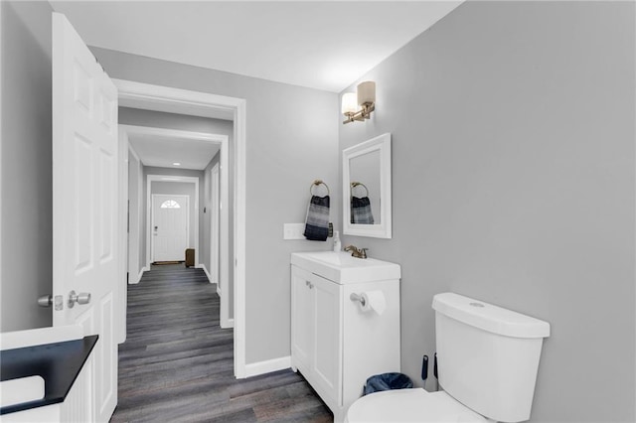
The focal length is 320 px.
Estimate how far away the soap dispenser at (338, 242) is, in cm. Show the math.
Edges: (337, 230), (337, 252)
Physical size ≈ 17.2 cm
Apparent size = 252 - 230 = 22 px
Distance = focal length × physical size / apparent size = 320 × 17.2 / 22 = 250.2 cm
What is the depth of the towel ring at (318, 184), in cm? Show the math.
Edges: (310, 189), (329, 189)
Physical size ≈ 15.6 cm
Apparent size = 329 - 310 = 19 px
Distance = focal length × physical size / apparent size = 320 × 15.6 / 19 = 262.7 cm
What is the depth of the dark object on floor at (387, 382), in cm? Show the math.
Edges: (362, 390), (413, 382)
Physical size ≈ 29.5 cm
Apparent size = √((413 - 362)² + (390 - 382)²) = 52 px
Distance = focal length × physical size / apparent size = 320 × 29.5 / 52 = 181.5 cm
